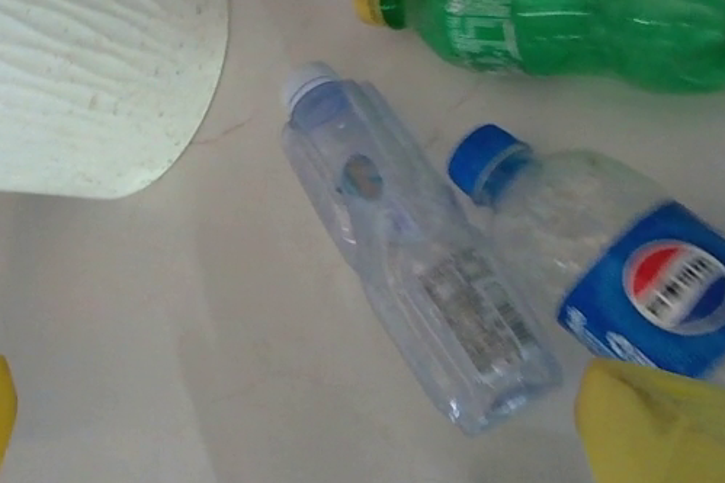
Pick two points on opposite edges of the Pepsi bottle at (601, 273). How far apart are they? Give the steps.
Physical size ≈ 5.5 cm
Opposite edges: (562, 326), (663, 193)
Apparent size = √((663 − 562)² + (326 − 193)²) = 167 px
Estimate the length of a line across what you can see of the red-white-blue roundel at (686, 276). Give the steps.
Physical size ≈ 2.6 cm
Opposite edges: (661, 327), (700, 249)
Apparent size = √((700 − 661)² + (327 − 249)²) = 87 px
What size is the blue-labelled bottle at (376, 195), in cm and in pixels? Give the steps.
Physical size ≈ 18.2 cm
Opposite edges: (295, 70), (515, 409)
Apparent size = √((515 − 295)² + (409 − 70)²) = 404 px
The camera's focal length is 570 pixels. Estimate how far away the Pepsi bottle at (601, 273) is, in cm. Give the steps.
Distance = focal length × physical size ÷ apparent size = 570 × 5.5 ÷ 167 = 18.8 cm
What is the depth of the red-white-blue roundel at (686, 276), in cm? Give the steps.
Distance = focal length × physical size ÷ apparent size = 570 × 2.6 ÷ 87 = 17.0 cm
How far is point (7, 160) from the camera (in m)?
0.318
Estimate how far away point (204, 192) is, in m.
0.376
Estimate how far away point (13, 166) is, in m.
0.324
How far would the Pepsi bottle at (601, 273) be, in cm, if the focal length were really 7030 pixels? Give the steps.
Distance = focal length × physical size ÷ apparent size = 7030 × 5.5 ÷ 167 = 231.5 cm
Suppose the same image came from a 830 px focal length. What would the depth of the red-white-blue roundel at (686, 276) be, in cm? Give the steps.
Distance = focal length × physical size ÷ apparent size = 830 × 2.6 ÷ 87 = 24.8 cm
